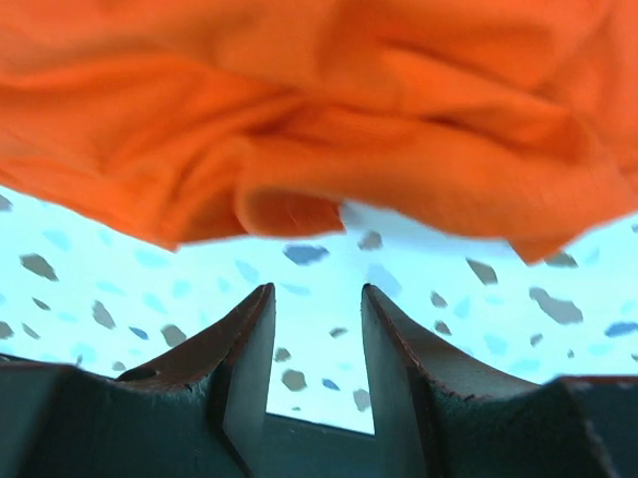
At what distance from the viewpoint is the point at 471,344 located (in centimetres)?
20.9

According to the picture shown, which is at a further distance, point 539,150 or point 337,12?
point 539,150

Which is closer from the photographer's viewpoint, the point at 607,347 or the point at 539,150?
the point at 539,150

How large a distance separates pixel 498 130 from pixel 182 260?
0.147 m

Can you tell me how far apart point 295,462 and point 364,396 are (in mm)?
82

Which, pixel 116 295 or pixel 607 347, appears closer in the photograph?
pixel 607 347

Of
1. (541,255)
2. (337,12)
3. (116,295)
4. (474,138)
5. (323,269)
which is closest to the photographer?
(337,12)

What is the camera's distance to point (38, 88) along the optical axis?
156 mm

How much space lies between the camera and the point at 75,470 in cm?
3.6

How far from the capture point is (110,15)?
0.116m

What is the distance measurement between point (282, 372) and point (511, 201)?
6.40 inches

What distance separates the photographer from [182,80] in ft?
0.505

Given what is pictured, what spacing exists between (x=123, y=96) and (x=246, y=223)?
67 millimetres

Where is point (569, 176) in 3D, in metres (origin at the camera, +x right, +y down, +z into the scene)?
(0.071, -0.018, 0.121)

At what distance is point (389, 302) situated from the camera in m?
0.123

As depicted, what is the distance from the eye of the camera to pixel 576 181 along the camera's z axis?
12.1 centimetres

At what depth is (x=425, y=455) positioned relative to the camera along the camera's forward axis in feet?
0.197

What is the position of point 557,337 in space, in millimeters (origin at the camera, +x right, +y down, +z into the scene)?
(113, 47, 200)

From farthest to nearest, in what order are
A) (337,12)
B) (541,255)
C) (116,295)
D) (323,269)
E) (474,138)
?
(116,295)
(323,269)
(541,255)
(474,138)
(337,12)

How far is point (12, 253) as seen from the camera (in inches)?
8.56

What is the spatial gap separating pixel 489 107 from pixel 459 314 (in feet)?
0.347

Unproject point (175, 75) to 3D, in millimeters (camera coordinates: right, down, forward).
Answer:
(-51, -58, 153)

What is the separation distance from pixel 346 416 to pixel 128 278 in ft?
0.480
